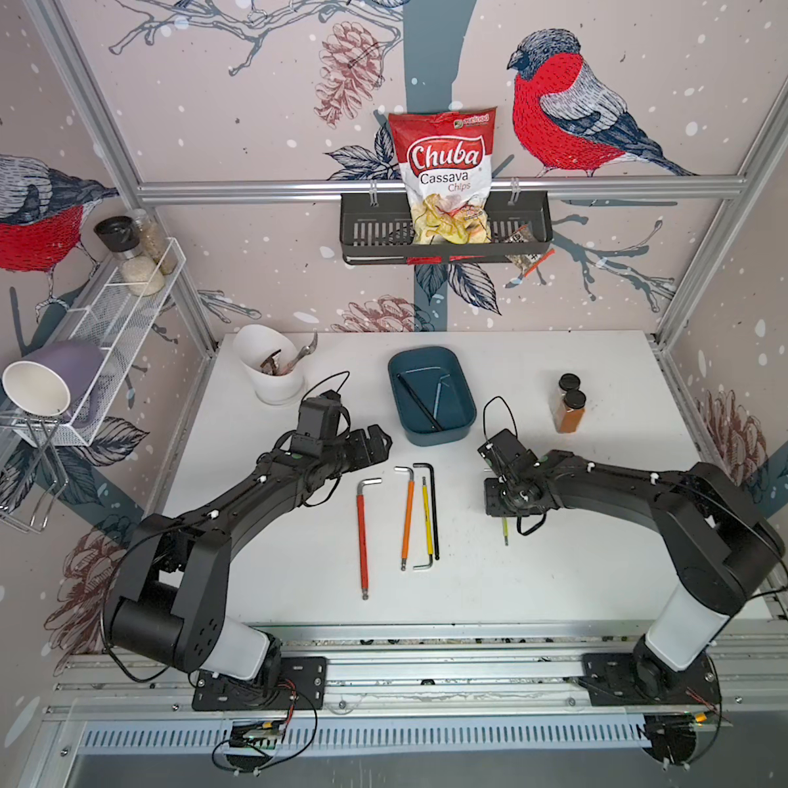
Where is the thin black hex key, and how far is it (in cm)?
(434, 423), 106.2 cm
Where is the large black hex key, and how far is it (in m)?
(435, 520), 0.922 m
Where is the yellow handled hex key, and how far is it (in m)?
(425, 490), 0.963 m
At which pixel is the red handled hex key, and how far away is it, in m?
(360, 495), 0.957 m
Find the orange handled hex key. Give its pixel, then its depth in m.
(410, 511), 0.934 m
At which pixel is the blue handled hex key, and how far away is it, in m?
(436, 402), 1.099 m
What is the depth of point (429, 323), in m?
1.257
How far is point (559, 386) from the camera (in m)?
1.022
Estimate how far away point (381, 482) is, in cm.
97.3
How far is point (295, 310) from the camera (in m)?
1.226
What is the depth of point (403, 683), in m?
0.761
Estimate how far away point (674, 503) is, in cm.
49.1
